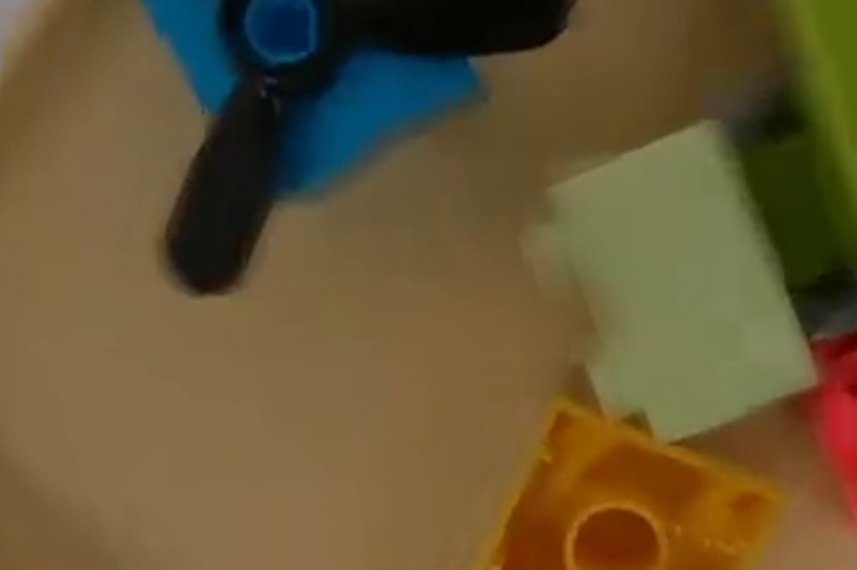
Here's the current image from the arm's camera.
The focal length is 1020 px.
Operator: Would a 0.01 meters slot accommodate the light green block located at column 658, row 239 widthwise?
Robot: No.
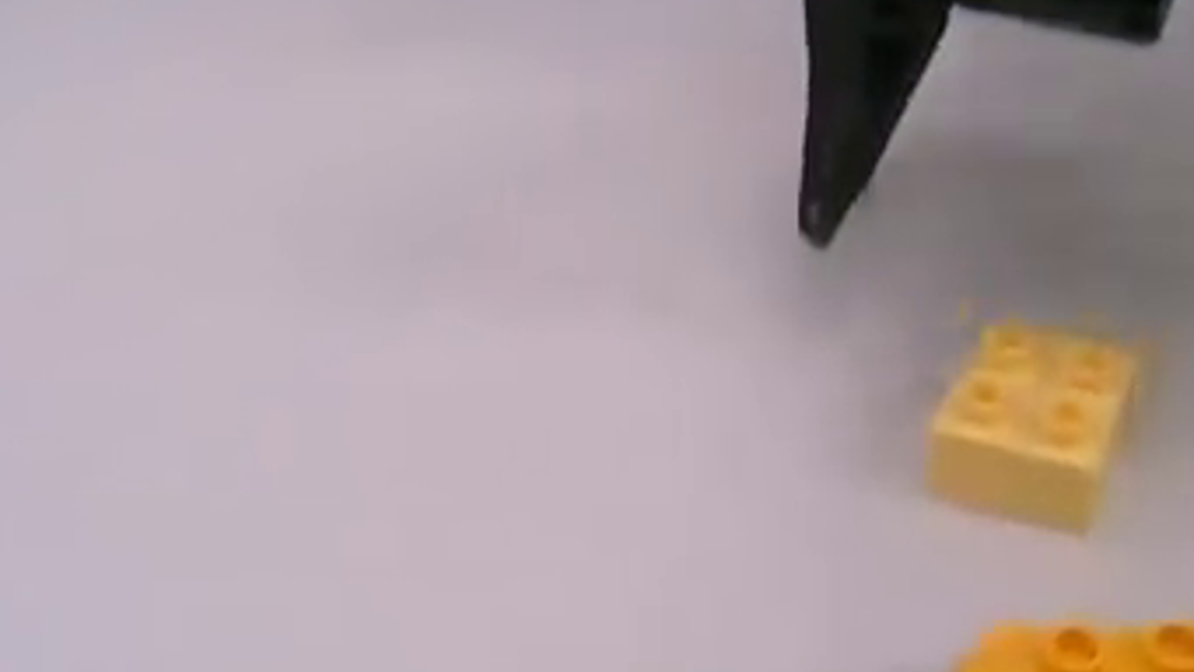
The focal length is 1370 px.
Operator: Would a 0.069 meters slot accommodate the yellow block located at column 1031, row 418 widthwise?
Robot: Yes.
